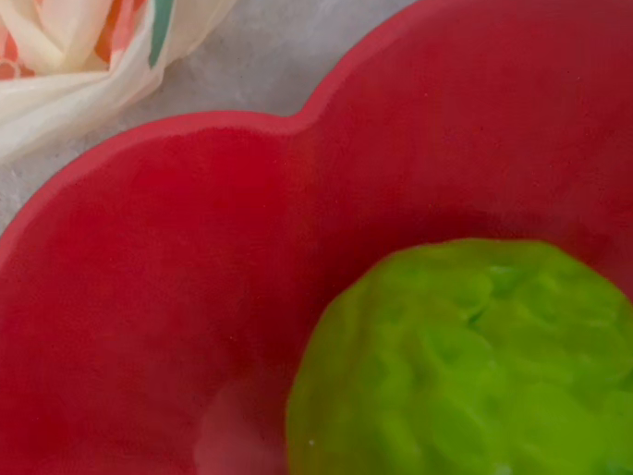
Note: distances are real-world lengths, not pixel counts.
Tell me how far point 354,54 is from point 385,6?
0.201 ft

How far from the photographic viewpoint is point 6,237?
106 mm

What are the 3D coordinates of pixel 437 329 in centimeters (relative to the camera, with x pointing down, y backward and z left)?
(1.5, -12.0, -1.9)

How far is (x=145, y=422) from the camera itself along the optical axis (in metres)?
0.151

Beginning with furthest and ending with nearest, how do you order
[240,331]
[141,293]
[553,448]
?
[240,331]
[141,293]
[553,448]

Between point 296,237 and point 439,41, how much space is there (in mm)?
45

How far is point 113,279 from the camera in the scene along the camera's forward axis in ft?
0.414

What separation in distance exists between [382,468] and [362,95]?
64mm

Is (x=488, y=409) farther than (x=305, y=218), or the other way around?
(x=305, y=218)

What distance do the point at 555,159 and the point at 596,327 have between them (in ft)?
0.130

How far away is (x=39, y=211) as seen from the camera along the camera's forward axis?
0.351 ft

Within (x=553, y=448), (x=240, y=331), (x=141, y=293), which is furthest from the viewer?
(x=240, y=331)

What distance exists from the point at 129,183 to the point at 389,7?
92 mm

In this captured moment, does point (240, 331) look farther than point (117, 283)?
Yes

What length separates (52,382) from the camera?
0.123 m

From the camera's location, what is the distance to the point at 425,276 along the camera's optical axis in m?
0.132

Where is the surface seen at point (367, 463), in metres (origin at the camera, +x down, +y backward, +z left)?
(0.039, -0.120, -0.008)

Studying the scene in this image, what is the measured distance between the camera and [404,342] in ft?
0.399

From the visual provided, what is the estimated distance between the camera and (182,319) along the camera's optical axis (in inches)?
5.73

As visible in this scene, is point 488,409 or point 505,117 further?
point 505,117

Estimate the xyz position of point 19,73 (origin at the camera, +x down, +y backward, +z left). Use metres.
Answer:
(-0.031, -0.114, 0.057)

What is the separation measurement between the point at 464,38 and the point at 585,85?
2.7 cm

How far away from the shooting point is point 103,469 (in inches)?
5.63
